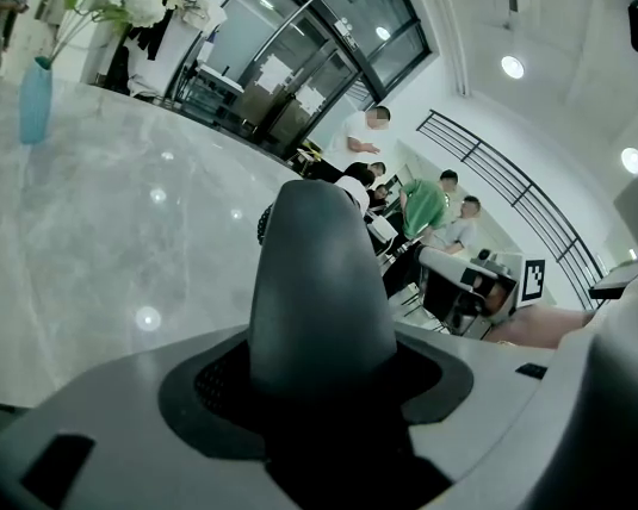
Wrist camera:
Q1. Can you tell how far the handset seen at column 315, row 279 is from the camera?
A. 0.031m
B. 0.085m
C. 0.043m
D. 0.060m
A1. B. 0.085m

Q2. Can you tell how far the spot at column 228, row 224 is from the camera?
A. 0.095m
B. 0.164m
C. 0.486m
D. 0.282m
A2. D. 0.282m

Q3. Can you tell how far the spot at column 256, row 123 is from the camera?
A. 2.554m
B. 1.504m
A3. A. 2.554m

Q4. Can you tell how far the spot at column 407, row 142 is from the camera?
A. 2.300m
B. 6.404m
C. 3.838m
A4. C. 3.838m

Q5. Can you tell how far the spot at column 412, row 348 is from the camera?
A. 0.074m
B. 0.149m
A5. A. 0.074m

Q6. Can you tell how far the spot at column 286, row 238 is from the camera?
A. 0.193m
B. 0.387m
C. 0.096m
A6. C. 0.096m

